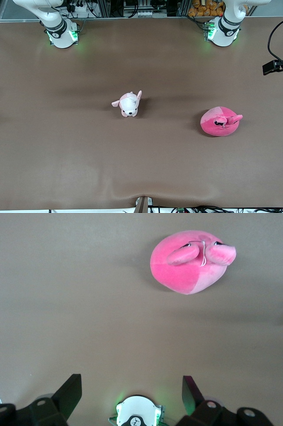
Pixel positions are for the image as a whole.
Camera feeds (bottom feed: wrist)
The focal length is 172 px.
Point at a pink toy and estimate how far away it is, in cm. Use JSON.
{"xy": [185, 271], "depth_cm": 35.3}
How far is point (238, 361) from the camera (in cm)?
56.6
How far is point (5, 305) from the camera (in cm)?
59.4
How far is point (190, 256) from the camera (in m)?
0.305
